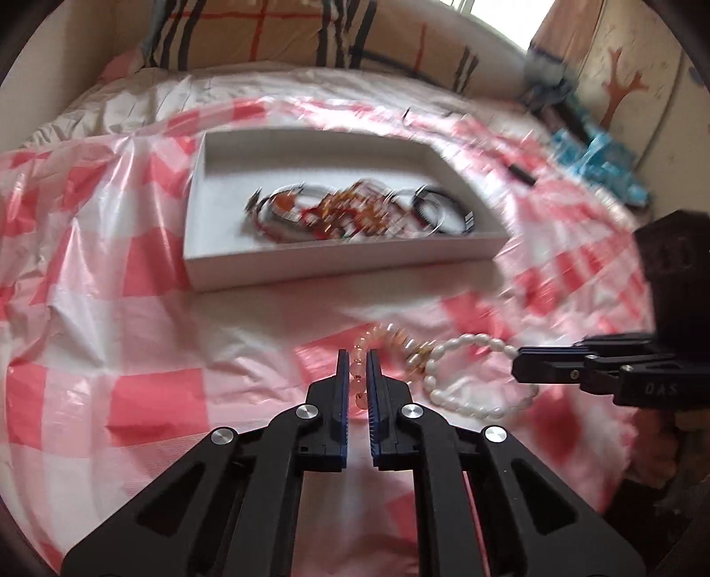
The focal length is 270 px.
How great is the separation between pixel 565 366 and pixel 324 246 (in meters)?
0.160

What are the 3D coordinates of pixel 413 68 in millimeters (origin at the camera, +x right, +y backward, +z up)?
(214, -722, 786)

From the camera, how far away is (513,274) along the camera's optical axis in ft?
0.827

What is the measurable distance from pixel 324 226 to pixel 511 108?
4.362 ft

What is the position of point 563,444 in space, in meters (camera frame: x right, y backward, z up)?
(0.143, -0.121, -0.105)

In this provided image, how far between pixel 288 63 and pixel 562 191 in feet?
2.737

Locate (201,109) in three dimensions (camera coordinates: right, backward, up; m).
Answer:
(-0.247, -0.324, 0.293)

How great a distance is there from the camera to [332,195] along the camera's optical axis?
229 millimetres

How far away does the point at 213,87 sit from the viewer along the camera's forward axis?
17.53 inches

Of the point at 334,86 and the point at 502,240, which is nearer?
the point at 502,240

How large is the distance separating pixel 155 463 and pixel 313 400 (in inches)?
3.36

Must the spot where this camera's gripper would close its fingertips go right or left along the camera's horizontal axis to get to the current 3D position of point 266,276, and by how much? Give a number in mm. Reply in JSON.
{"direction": "left", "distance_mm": 54}

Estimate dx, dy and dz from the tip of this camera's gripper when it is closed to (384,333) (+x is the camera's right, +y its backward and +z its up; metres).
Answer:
(0.020, -0.038, 0.007)

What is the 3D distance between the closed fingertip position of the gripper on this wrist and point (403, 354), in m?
0.049

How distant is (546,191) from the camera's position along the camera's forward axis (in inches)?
19.12

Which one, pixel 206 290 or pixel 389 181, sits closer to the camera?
pixel 206 290

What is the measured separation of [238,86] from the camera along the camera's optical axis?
18.31 inches

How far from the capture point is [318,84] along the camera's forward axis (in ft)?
1.814

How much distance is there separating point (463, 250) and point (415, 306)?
3.14 inches

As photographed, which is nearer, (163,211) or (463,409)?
(463,409)

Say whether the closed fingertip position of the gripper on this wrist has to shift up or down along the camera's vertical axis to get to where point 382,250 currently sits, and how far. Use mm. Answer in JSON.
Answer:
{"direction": "up", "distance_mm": 61}

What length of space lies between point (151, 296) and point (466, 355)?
0.719 feet

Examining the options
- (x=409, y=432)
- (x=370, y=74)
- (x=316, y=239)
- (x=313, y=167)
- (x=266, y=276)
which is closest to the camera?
(x=409, y=432)

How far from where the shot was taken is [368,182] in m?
0.279

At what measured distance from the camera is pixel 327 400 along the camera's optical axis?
3.47 inches

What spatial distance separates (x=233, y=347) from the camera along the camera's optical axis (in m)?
0.144

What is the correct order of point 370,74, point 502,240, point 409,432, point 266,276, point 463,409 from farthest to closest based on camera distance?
point 370,74 > point 502,240 > point 266,276 > point 463,409 > point 409,432
